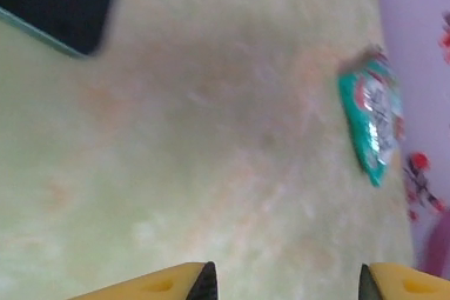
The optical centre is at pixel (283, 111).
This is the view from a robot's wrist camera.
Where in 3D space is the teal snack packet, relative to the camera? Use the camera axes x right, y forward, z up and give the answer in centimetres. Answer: [9.9, 51.5, -0.8]
